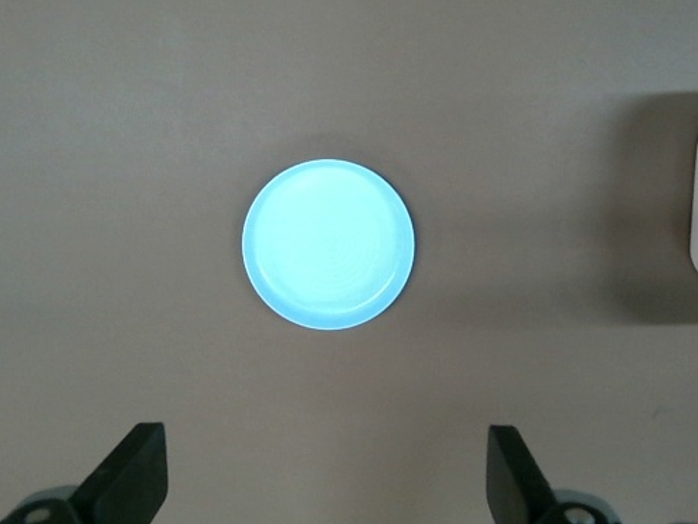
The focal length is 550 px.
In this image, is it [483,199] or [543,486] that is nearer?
[543,486]

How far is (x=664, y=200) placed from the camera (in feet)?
1.939

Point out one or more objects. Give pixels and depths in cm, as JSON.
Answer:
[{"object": "blue plate", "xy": [328, 244], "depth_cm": 60.4}]

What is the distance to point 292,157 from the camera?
0.591 m

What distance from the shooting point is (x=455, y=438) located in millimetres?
647

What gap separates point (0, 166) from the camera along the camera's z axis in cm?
59.9

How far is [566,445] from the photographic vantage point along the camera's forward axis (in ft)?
2.121

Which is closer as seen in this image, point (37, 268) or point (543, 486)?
point (543, 486)

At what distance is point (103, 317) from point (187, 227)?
0.477 ft

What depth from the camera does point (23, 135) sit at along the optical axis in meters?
0.592

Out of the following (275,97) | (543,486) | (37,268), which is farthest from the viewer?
(37,268)

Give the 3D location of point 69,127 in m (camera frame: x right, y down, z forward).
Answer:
(-0.302, -0.146, 0.590)

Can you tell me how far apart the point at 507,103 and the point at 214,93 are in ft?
1.028

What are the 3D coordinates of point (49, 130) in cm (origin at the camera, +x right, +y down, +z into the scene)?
(-32.4, -14.3, 59.1)

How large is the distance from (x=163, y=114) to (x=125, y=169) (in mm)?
74

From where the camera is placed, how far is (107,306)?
62.5cm

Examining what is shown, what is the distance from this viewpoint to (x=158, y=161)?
594 millimetres

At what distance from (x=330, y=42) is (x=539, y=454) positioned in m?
0.528
